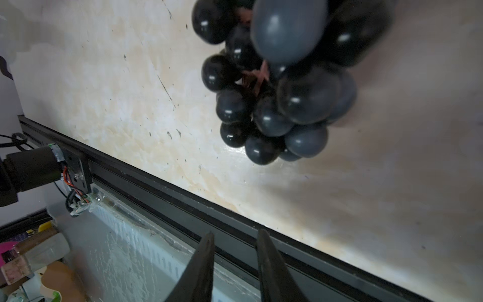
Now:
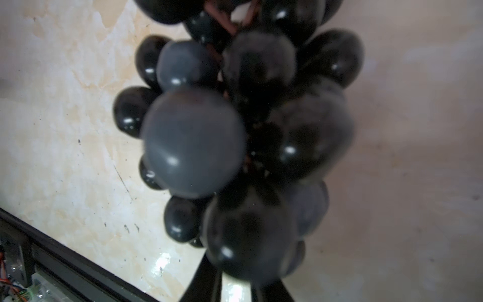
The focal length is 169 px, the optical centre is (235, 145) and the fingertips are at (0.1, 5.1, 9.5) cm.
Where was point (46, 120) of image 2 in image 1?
[93, 40]
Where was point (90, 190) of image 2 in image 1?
[136, 103]
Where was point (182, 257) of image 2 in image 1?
[219, 154]
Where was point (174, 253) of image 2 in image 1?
[212, 151]
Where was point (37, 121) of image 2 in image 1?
[85, 43]
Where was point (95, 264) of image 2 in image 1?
[141, 171]
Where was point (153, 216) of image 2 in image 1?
[194, 119]
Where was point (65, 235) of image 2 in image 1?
[115, 148]
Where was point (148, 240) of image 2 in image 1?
[189, 143]
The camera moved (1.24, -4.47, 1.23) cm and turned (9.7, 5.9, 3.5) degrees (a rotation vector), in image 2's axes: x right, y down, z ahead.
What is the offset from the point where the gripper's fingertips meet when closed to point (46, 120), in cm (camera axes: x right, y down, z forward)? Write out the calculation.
In image 1: (93, 40)
Lens distortion: small, but non-square pixels can throw off triangulation
Depth: about 18.4 cm
Right of the camera: about -20.5 cm
Down from the camera: about -2.5 cm
Offset = (right, down, depth) - fingertips = (-20.5, -2.5, 18.4) - (0.1, 5.1, 9.5) = (-20.6, -7.6, 8.9) cm
Between the fingers? no
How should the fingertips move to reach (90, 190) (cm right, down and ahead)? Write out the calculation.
In image 1: (136, 103)
Lens distortion: small, but non-square pixels can throw off triangulation
Depth: about 16.4 cm
Right of the camera: about -14.0 cm
Down from the camera: about 4.1 cm
Offset = (right, down, depth) - fingertips = (-14.0, 4.1, 16.4) - (0.1, 5.1, 9.5) = (-14.1, -1.0, 6.9) cm
Between the fingers? no
